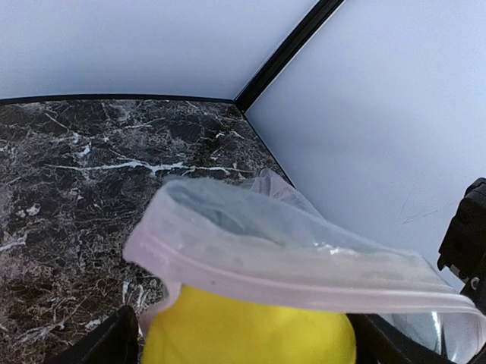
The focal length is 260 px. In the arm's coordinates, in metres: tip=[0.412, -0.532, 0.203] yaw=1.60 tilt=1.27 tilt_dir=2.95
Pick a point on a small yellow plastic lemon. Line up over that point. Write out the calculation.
Small yellow plastic lemon: pixel (206, 329)
Where the gripper would land: (242, 320)
Gap right in the picture ≈ -0.021 m
Gap up in the picture ≈ -0.008 m
Picture right, in the arm's axes = (cos(yaw), sin(yaw)) = (cos(1.60), sin(1.60)) = (-0.029, 1.000)
Picture up, in the arm's axes = (-sin(yaw), cos(yaw)) = (-1.000, -0.029)
Move = gap right × picture right + gap up × picture up = -0.021 × (-0.029, 1.000) + (-0.008) × (-1.000, -0.029) = (0.009, -0.021) m
Goal = tip + move = (0.412, -0.532) + (0.009, -0.021) = (0.421, -0.553) m
Distance to move = √(0.009² + (-0.021)²) = 0.023 m
Already lined up (within 0.02 m)? 0.023 ≥ 0.02, so no
